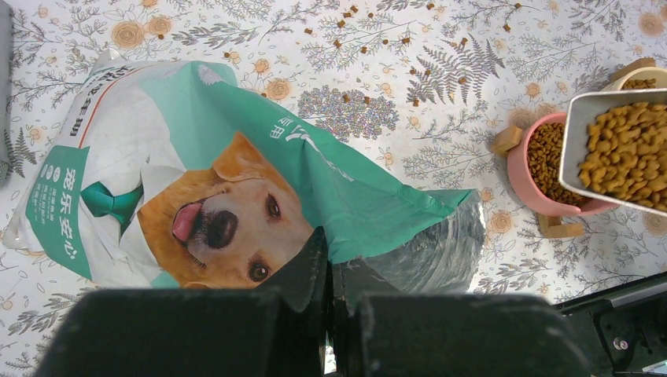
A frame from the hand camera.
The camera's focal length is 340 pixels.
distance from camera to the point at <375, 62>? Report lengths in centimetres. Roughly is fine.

The distance from the camera to the point at <375, 62> is 46 centimetres.

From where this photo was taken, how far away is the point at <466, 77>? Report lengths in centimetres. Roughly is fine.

In this image, the depth of the point at <466, 77> is roughly 46 centimetres.

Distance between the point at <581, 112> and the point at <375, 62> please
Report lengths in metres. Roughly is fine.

The distance of the point at <581, 112> from the point at <375, 62> is about 0.30 metres.

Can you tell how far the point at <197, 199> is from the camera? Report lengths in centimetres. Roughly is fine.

The camera sees the point at <197, 199> at a depth of 20 centimetres.

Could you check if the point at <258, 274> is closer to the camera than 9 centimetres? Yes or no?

No

